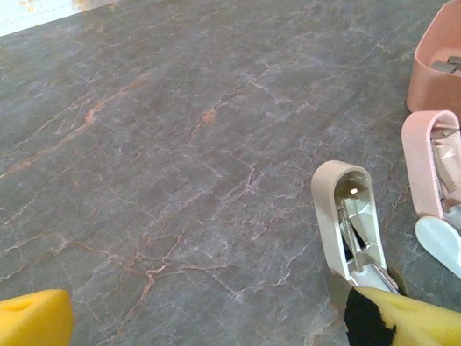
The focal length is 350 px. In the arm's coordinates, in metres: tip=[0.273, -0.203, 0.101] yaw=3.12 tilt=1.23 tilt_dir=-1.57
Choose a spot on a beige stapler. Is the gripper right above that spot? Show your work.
Beige stapler: at (349, 218)
Where the gripper would land: below the image
Error right in the image ≈ 0.062 m
Error up in the image ≈ 0.055 m
Image right, in the arm's axes = (cos(yaw), sin(yaw)) = (cos(3.12), sin(3.12)) = (-1.000, 0.022)
Image up, in the arm's axes = (-sin(yaw), cos(yaw)) = (-0.022, -1.000)
Move = error right × image right + error up × image up = 0.062 × (-1.000, 0.022) + 0.055 × (-0.022, -1.000) = (-0.063, -0.054) m
New position = tip + move = (0.273, -0.203) + (-0.063, -0.054) = (0.210, -0.257) m
Distance to move = √((-0.063)² + (-0.054)²) = 0.083 m
Lined up (within 0.02 m)? 0.083 ≥ 0.02, so no
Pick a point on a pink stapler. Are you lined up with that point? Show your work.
Pink stapler: at (429, 157)
Where the gripper would land: below the image
Error right in the image ≈ 0.105 m
Error up in the image ≈ 0.081 m
Image right, in the arm's axes = (cos(yaw), sin(yaw)) = (cos(3.12), sin(3.12)) = (-1.000, 0.022)
Image up, in the arm's axes = (-sin(yaw), cos(yaw)) = (-0.022, -1.000)
Move = error right × image right + error up × image up = 0.105 × (-1.000, 0.022) + 0.081 × (-0.022, -1.000) = (-0.107, -0.079) m
New position = tip + move = (0.273, -0.203) + (-0.107, -0.079) = (0.166, -0.282) m
Distance to move = √((-0.107)² + (-0.079)²) = 0.133 m
Lined up (within 0.02 m)? 0.133 ≥ 0.02, so no
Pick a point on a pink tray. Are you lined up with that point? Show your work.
Pink tray: at (442, 78)
Where the gripper would land: below the image
Error right in the image ≈ 0.158 m
Error up in the image ≈ 0.170 m
Image right, in the arm's axes = (cos(yaw), sin(yaw)) = (cos(3.12), sin(3.12)) = (-1.000, 0.022)
Image up, in the arm's axes = (-sin(yaw), cos(yaw)) = (-0.022, -1.000)
Move = error right × image right + error up × image up = 0.158 × (-1.000, 0.022) + 0.170 × (-0.022, -1.000) = (-0.162, -0.167) m
New position = tip + move = (0.273, -0.203) + (-0.162, -0.167) = (0.111, -0.370) m
Distance to move = √((-0.162)² + (-0.167)²) = 0.233 m
Lined up (within 0.02 m)? 0.233 ≥ 0.02, so no
